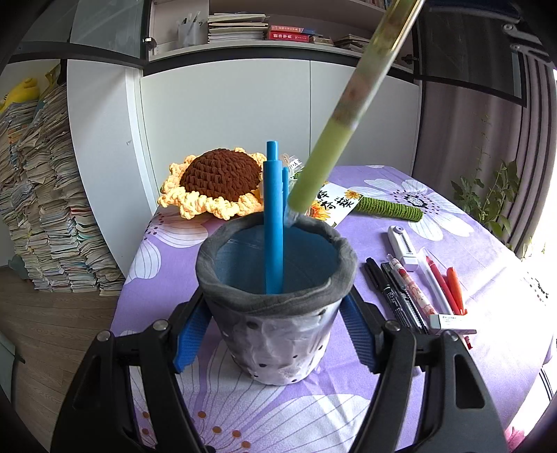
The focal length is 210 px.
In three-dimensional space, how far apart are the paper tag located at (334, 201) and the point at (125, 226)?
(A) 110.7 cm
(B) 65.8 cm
B
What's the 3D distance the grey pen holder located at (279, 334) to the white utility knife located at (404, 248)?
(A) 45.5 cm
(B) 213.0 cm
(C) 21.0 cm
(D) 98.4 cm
C
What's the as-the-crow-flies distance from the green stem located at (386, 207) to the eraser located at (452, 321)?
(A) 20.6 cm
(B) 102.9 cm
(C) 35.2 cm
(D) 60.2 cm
A
